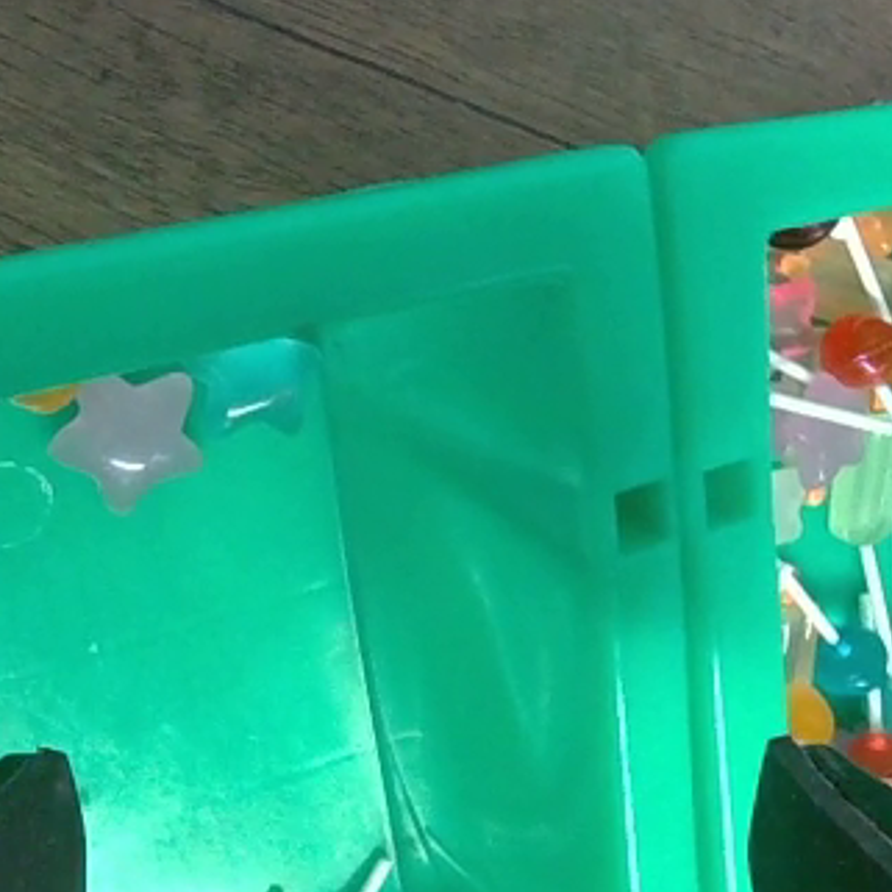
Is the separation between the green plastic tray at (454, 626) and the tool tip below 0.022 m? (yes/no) no
